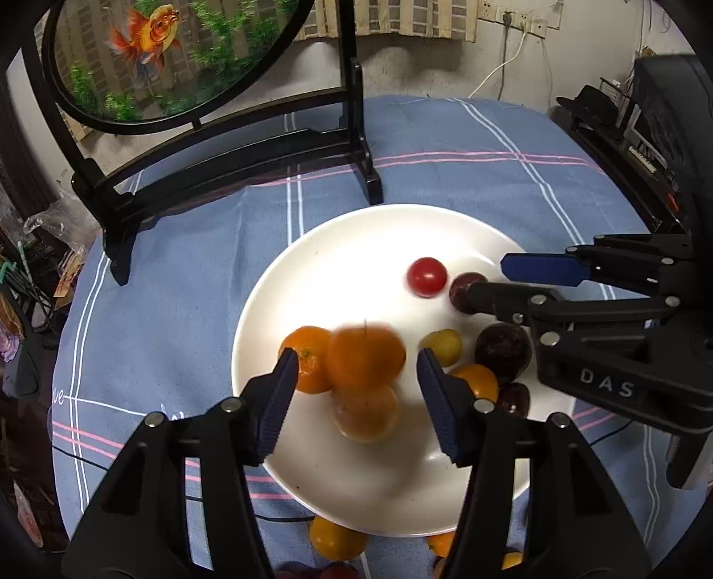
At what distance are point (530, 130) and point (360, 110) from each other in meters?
0.319

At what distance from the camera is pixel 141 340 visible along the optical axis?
21.0 cm

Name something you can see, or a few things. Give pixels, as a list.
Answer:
- blurred orange (366, 359)

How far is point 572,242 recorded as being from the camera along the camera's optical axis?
0.768ft

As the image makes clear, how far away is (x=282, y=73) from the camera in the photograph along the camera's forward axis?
66.9 centimetres

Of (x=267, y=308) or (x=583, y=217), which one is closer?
(x=267, y=308)

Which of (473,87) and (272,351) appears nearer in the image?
(272,351)

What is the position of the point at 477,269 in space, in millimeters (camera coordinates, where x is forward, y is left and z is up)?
(219, -103, 11)

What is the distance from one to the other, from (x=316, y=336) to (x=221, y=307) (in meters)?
0.110

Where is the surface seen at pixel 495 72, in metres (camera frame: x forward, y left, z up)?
(0.685, -0.510, 0.769)

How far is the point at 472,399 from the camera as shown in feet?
0.264

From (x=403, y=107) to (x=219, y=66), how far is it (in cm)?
30.7

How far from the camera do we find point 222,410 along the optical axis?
71 mm

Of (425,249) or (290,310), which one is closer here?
(290,310)

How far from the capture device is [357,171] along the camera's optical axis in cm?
30.4

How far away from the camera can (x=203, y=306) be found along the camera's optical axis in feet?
0.740

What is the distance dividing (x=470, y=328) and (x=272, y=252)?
19.2 cm

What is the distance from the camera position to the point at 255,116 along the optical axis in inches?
9.15
